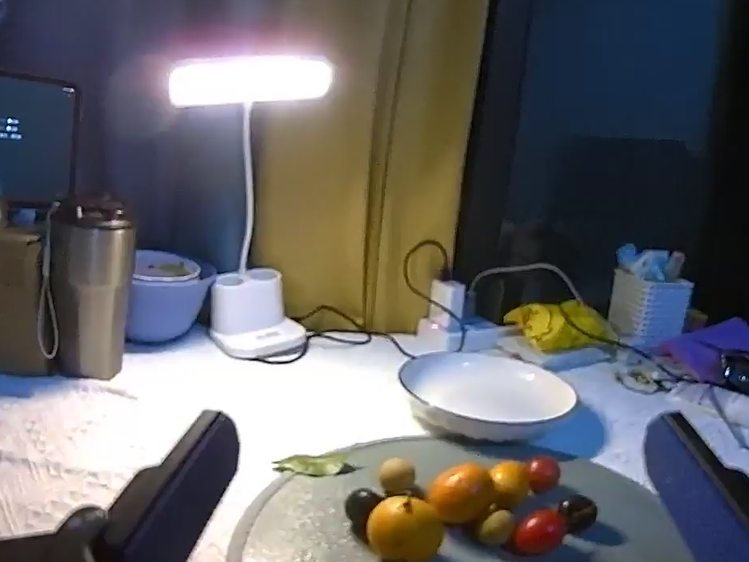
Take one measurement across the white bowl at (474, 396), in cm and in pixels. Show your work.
Physical size ~ 16.7 cm
Edges: (406, 391), (575, 404)
Size in the image = sqrt((575 - 406)**2 + (404 - 391)**2) = 169 px
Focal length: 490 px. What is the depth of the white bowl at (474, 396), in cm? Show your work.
Distance from the camera = focal length * physical size / size in the image = 490 * 16.7 / 169 = 48.4 cm
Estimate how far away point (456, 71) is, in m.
0.567
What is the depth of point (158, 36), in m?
0.479
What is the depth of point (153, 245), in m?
0.568
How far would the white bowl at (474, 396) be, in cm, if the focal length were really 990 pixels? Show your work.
Distance from the camera = focal length * physical size / size in the image = 990 * 16.7 / 169 = 97.8 cm
